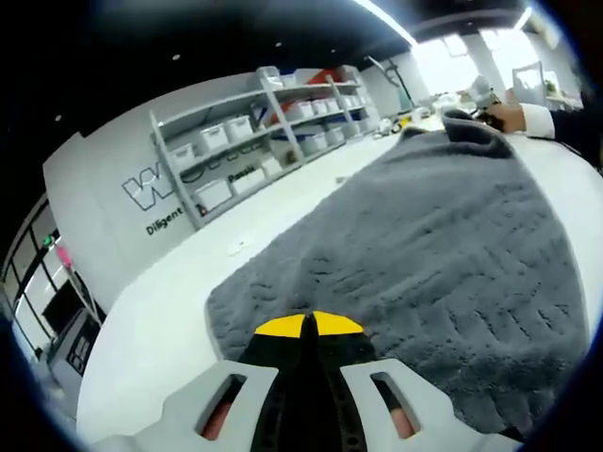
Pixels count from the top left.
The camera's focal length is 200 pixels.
Input: What's the distance from my viewpoint to the spot at pixel (268, 139)?
1) 2.87 m
2) 1.68 m
Output: 1
Input: What's the distance from my viewpoint to the spot at pixel (328, 236)?
1) 0.70 m
2) 0.38 m
3) 0.20 m
Output: 3
Input: What's the distance from my viewpoint to the spot at pixel (320, 132)?
1) 3.68 m
2) 6.14 m
Output: 1
Input: What's the distance from my viewpoint to the spot at pixel (309, 154)?
1) 6.14 m
2) 3.06 m
3) 12.34 m
Output: 2
Input: What's the distance from my viewpoint to the spot at pixel (355, 108)?
1) 5.61 m
2) 2.15 m
3) 3.48 m
Output: 3
